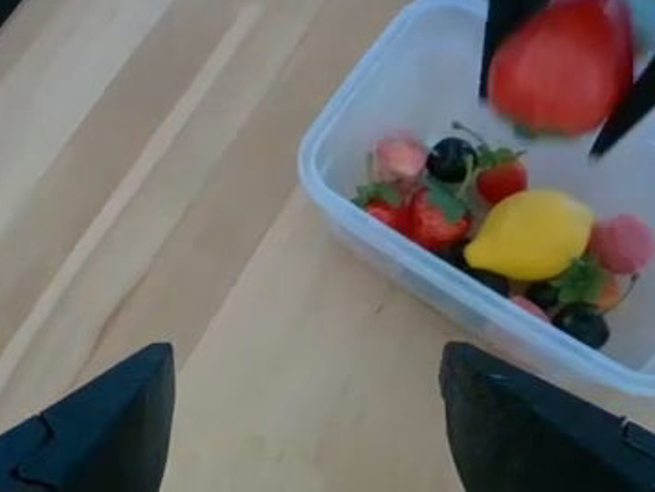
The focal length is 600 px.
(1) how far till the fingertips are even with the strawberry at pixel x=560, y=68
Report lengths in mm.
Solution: It's 109 millimetres.
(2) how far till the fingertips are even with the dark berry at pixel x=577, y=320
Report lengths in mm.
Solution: It's 161 millimetres.
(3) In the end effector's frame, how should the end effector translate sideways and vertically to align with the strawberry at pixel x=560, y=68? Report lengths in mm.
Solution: Aligning the claw with the strawberry at pixel x=560, y=68 in the gripper frame takes 95 millimetres right and 51 millimetres up.
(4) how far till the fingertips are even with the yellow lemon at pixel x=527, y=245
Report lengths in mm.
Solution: It's 169 millimetres.
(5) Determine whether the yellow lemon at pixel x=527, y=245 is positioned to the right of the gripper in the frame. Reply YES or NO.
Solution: YES.
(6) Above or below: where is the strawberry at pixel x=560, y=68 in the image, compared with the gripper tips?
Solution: The strawberry at pixel x=560, y=68 appears above the gripper tips in the image.
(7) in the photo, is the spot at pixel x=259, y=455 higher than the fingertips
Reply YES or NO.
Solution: NO.
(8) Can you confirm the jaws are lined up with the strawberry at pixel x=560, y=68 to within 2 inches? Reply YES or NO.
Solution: NO.
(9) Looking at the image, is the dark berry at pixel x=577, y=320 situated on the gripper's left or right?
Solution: For the dark berry at pixel x=577, y=320, it's right.
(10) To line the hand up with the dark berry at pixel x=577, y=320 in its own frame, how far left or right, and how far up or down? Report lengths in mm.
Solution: The gripper should go 149 millimetres right and 63 millimetres down.
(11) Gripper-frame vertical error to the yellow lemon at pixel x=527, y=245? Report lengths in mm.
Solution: It's 29 millimetres down in the gripper's frame.
